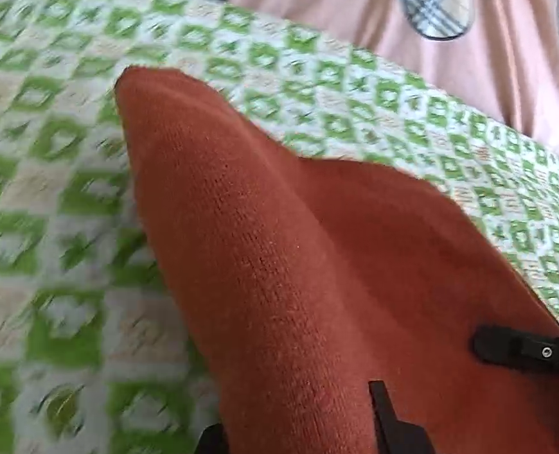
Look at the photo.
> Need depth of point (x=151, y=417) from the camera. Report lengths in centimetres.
15.1 centimetres
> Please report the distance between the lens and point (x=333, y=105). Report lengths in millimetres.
418 millimetres
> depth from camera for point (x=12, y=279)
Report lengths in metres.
0.170 metres
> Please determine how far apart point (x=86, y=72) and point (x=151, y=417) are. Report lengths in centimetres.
28.8 centimetres
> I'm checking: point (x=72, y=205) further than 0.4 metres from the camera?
No
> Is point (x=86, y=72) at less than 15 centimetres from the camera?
No
